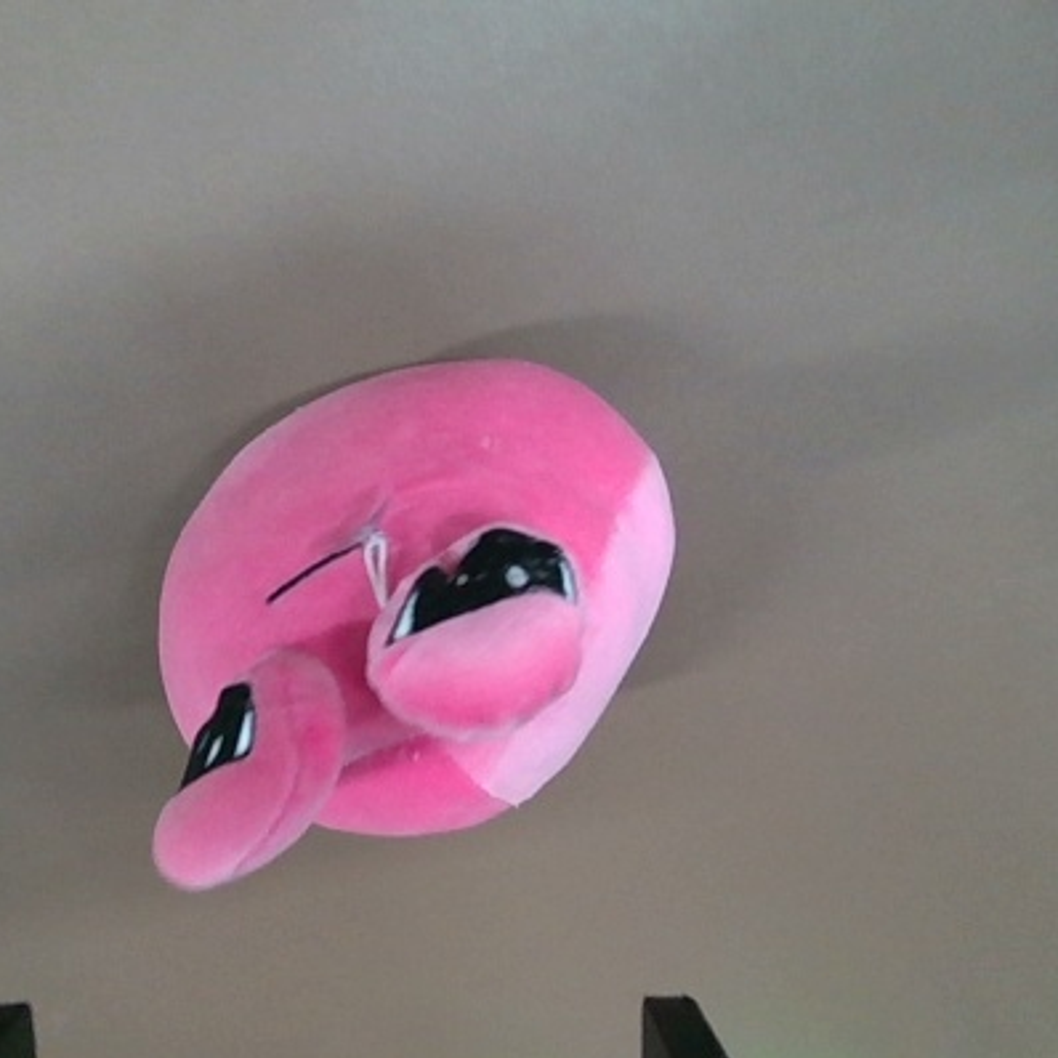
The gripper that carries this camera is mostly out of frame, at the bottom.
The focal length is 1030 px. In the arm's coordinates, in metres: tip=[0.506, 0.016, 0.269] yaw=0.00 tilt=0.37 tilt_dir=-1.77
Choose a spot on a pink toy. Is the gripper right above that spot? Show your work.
Pink toy: at (413, 591)
Spot straight below the gripper: (390, 714)
Offset right in the picture ≈ 0.004 m
Offset up in the picture ≈ 0.021 m
Picture right, in the arm's axes = (cos(yaw), sin(yaw)) = (cos(0.00), sin(0.00)) = (1.000, 0.000)
Picture up, in the arm's axes = (-sin(yaw), cos(yaw)) = (0.000, 1.000)
Move = offset right × picture right + offset up × picture up = 0.004 × (1.000, 0.000) + 0.021 × (0.000, 1.000) = (0.004, 0.021) m
Target = tip + move = (0.506, 0.016) + (0.004, 0.021) = (0.510, 0.037) m
Length of the move = √(0.004² + 0.021²) = 0.021 m
Lined up (within 0.02 m)? 0.021 ≥ 0.02, so no
